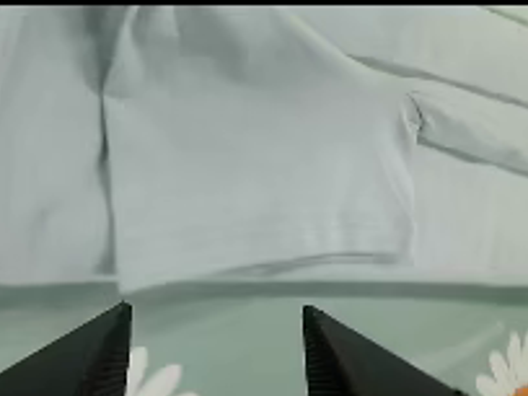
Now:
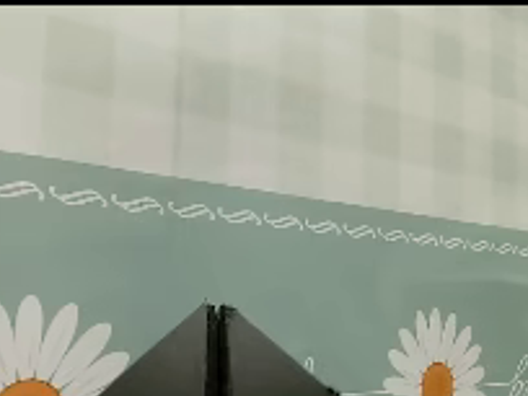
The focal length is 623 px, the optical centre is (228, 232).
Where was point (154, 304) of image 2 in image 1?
[231, 343]
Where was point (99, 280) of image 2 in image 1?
[175, 323]
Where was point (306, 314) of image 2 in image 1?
[392, 344]
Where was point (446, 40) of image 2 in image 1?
out of view
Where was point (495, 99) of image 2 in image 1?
out of view
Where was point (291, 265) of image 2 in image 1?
[380, 292]
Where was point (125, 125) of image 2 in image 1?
[208, 148]
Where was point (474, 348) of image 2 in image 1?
out of view
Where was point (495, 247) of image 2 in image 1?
out of view
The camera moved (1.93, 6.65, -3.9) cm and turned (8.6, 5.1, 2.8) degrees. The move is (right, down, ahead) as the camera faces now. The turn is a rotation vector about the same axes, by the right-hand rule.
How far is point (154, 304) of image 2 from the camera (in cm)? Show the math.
In image 1: (231, 343)
Lens distortion: small
Corrected for the turn = (231, 343) rotated by (-8.6, -5.1, -2.8) degrees = (182, 445)
Parallax in y = 445 - 304 = 141 px
Pixels from centre = 445 - 232 = 213 px
Depth = (focal length * move down - pixels from centre * move ahead) / parallax = (623 * 6.65 - 213 * (-3.9)) / 141 = (4142.95 - (-830.7)) / 141 = 4973.65 / 141 = 35.3 cm
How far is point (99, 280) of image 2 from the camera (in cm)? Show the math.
In image 1: (175, 323)
Lens distortion: small
Corrected for the turn = (175, 323) rotated by (-8.6, -5.1, -2.8) degrees = (123, 427)
Parallax in y = 427 - 280 = 147 px
Pixels from centre = 427 - 232 = 195 px
Depth = (focal length * move down - pixels from centre * move ahead) / parallax = (623 * 6.65 - 195 * (-3.9)) / 147 = (4142.95 - (-760.5)) / 147 = 4903.45 / 147 = 33.4 cm
